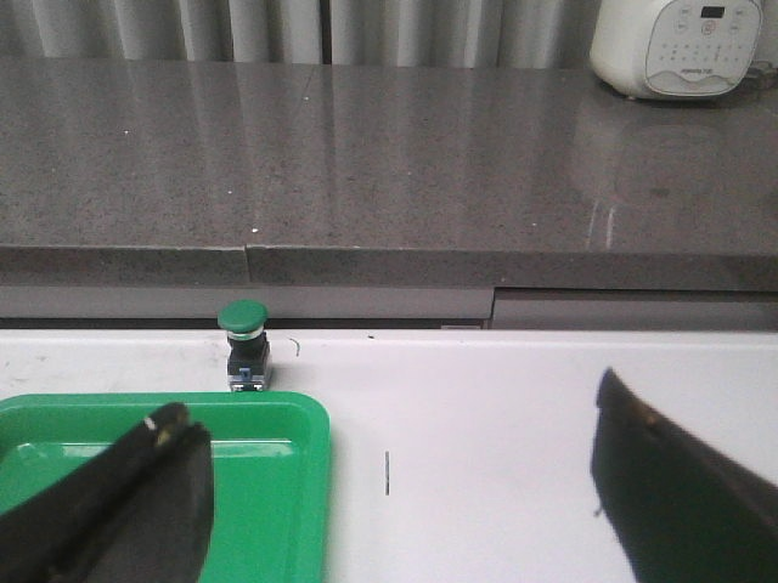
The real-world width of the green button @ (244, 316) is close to 3.7 cm.
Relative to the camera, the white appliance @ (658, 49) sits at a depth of 82.5 cm.
